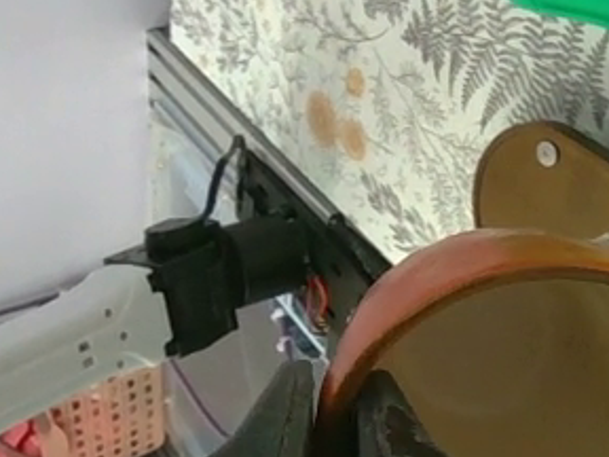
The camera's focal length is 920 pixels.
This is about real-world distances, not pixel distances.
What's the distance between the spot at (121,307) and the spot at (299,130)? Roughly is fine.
7 inches
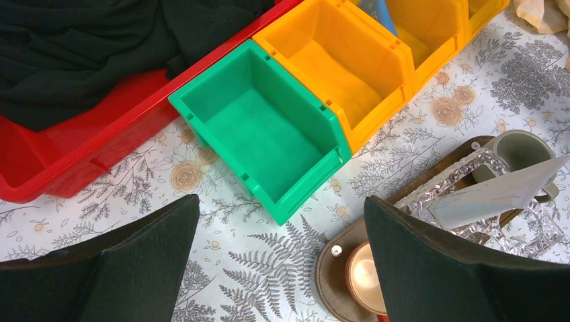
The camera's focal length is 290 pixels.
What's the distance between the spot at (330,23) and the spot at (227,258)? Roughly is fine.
13 inches
